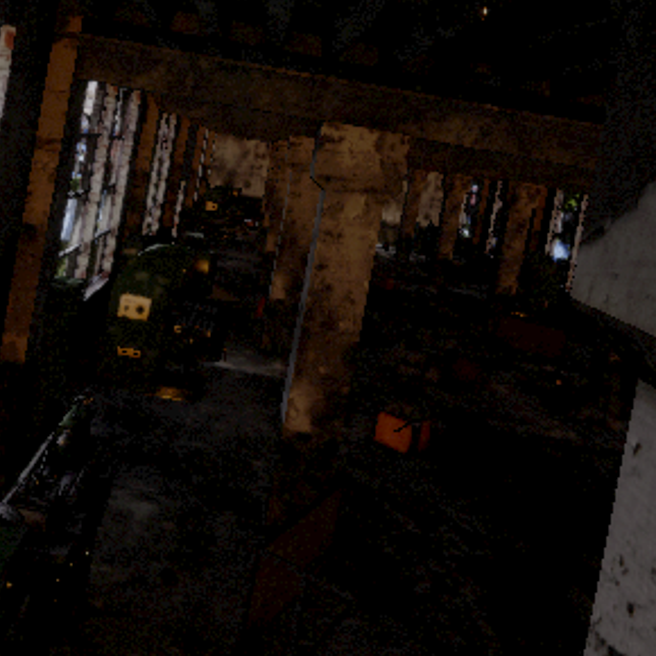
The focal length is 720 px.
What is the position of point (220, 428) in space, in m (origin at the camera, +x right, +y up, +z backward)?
(-1.42, -1.19, -9.59)

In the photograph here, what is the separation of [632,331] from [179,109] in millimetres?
11942

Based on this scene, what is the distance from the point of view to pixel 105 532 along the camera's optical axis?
6754mm

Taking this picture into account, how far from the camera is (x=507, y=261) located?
19393mm

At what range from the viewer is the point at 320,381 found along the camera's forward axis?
278 inches

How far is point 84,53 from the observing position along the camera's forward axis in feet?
20.1

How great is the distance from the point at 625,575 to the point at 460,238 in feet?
95.3

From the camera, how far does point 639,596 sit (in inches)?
52.2

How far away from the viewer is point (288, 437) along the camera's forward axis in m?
7.15

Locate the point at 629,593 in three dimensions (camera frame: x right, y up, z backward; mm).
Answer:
(469, -400, -1352)

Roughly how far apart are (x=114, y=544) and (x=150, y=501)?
0.86 metres

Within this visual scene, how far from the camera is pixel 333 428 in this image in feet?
23.5

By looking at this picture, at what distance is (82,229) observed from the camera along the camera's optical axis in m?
9.62

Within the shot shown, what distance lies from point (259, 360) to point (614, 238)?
11764 mm

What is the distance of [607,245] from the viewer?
1.21 metres

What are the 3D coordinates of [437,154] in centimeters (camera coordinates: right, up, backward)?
(189, 310, -1270)
